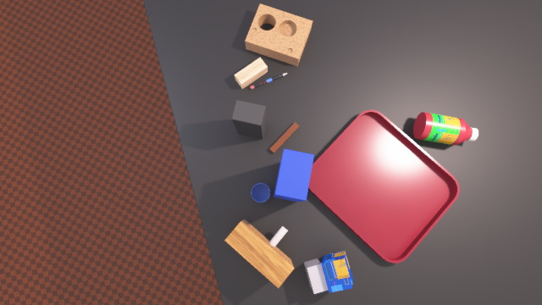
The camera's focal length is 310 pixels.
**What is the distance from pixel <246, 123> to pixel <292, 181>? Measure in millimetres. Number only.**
156

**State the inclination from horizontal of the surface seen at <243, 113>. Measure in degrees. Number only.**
0

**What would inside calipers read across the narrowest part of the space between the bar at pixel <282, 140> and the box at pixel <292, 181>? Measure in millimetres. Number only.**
26

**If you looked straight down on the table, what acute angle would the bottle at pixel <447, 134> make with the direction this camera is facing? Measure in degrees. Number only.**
81

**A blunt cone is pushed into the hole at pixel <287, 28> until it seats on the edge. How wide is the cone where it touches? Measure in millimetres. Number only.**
44

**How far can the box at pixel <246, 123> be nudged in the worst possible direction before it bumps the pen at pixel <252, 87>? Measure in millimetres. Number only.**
75

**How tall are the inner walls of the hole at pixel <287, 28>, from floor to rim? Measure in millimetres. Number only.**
15

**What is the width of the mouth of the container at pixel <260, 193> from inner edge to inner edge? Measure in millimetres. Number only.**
40

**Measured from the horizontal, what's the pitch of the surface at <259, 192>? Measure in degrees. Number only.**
0

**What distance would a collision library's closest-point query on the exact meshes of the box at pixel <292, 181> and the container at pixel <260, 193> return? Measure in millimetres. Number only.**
9

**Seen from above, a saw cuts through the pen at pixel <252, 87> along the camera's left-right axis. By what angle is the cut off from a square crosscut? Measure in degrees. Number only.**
66

